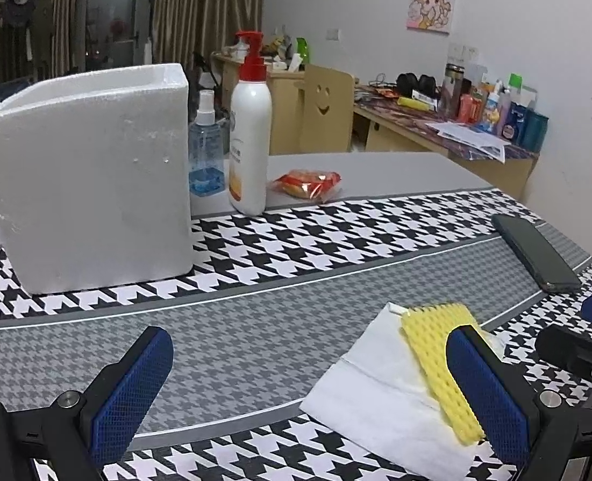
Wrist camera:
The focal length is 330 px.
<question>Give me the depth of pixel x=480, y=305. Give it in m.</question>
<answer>roughly 0.279 meters</answer>
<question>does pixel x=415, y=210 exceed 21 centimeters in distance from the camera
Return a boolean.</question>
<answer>true</answer>
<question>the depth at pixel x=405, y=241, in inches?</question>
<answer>roughly 14.1 inches</answer>
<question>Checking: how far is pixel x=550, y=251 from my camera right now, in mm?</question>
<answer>roughly 348 millimeters</answer>
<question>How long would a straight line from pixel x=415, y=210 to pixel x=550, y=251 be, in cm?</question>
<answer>roughly 20.3 centimeters</answer>
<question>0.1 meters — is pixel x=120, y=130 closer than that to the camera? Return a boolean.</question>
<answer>false</answer>
